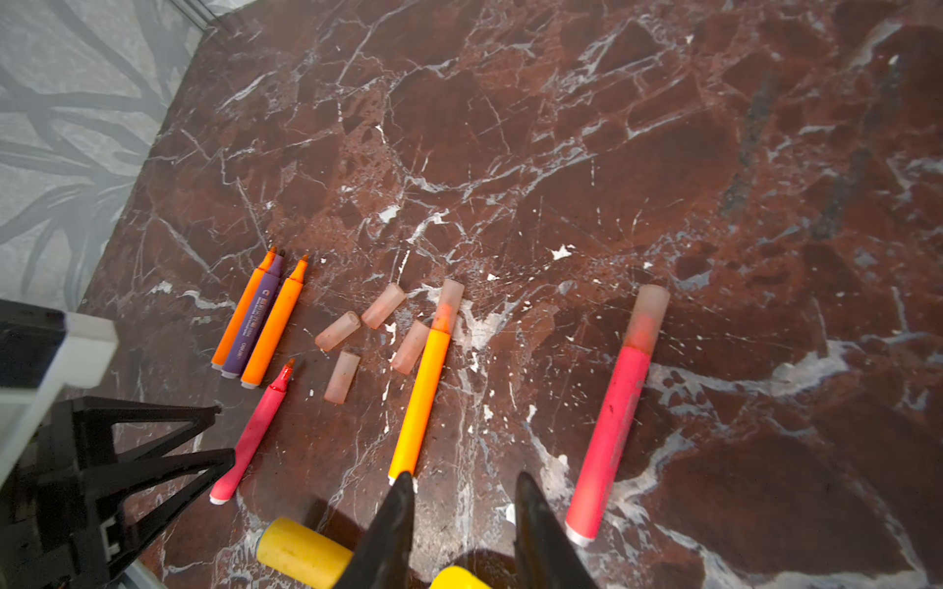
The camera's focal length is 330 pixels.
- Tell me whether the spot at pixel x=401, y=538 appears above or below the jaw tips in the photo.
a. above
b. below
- b
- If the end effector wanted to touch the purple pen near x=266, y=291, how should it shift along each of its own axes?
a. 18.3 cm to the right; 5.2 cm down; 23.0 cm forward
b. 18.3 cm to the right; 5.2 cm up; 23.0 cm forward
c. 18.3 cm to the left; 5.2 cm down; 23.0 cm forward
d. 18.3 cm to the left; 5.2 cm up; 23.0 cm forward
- c
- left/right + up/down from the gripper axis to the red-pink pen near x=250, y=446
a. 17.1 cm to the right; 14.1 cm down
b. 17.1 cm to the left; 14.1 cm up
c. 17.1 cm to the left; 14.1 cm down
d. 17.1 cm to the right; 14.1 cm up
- c
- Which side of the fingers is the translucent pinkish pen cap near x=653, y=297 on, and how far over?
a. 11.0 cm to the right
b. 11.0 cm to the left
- a
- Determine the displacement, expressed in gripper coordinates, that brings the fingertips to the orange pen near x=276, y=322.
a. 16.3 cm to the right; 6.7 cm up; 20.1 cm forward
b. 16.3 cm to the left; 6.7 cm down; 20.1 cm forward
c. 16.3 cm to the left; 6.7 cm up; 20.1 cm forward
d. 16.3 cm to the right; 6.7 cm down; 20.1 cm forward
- b
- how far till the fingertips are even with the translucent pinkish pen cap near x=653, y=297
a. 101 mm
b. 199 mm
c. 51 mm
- a
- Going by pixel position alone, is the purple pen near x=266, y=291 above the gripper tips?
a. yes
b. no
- a
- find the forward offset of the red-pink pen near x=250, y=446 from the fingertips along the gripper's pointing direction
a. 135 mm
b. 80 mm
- a
